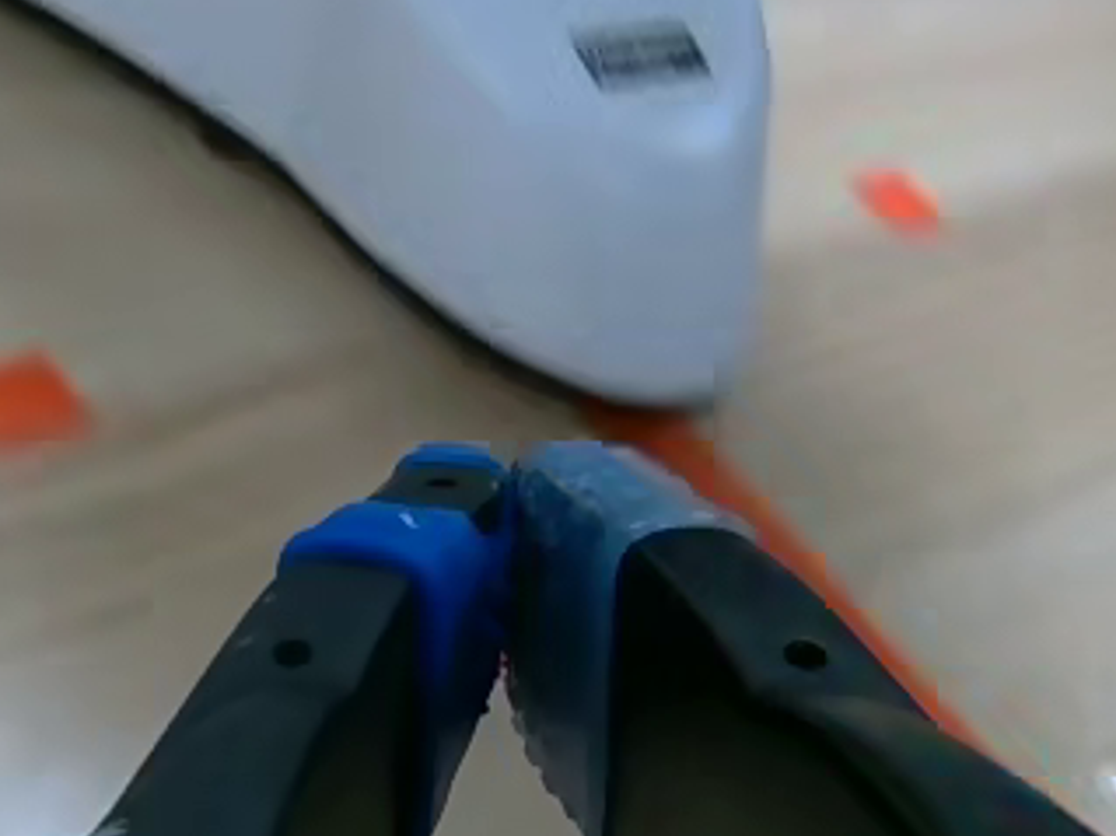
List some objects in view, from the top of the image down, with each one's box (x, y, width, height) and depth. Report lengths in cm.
1. orange tape piece: [854, 168, 91, 70], 32.7 cm
2. orange tape piece: [584, 406, 399, 346], 24.9 cm

